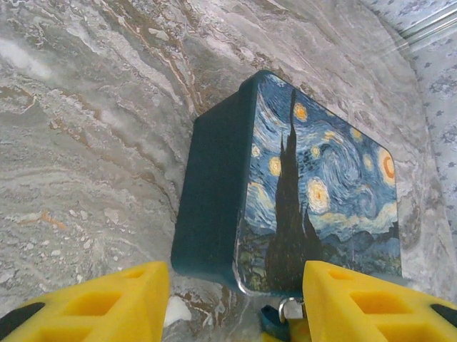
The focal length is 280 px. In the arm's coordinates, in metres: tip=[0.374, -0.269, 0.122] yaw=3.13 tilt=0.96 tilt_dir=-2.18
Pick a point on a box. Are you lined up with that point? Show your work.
Box: pixel (288, 188)
Going straight down, the gripper lands at: (130, 267)
Gap right in the picture ~ 0.059 m
Gap up in the picture ~ 0.045 m
Picture right, in the arm's axes = (cos(yaw), sin(yaw)) = (cos(3.13), sin(3.13)) = (-1.000, 0.012)
Picture up, in the arm's axes = (-sin(yaw), cos(yaw)) = (-0.012, -1.000)
Move = gap right * picture right + gap up * picture up = 0.059 * (-1.000, 0.012) + 0.045 * (-0.012, -1.000) = (-0.060, -0.044) m
Target = tip + move = (0.374, -0.269) + (-0.060, -0.044) = (0.314, -0.313) m
Length of the move = sqrt((-0.060)**2 + (-0.044)**2) = 0.074 m
Lined up (within 0.02 m)? 0.074 >= 0.02, so no
